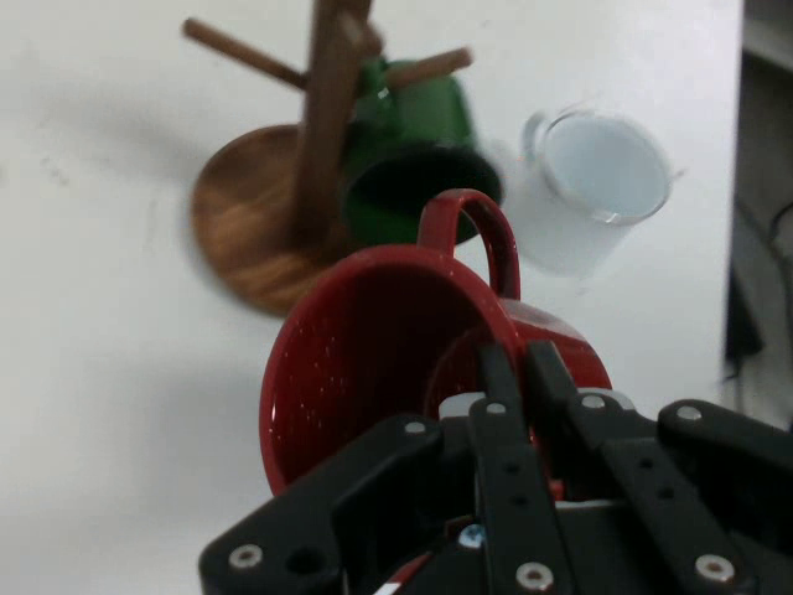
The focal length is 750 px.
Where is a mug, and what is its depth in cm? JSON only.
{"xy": [411, 151], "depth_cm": 36.8}
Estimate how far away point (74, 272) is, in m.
0.44
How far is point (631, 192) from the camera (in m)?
0.47
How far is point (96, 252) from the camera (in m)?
0.45
